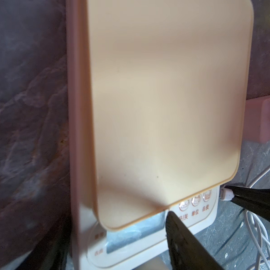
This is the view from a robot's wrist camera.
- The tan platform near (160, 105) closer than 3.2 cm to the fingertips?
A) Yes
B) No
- B
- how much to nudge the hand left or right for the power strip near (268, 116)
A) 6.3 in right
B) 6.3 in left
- A
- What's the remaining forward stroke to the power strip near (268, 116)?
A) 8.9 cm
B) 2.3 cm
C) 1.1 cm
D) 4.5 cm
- A
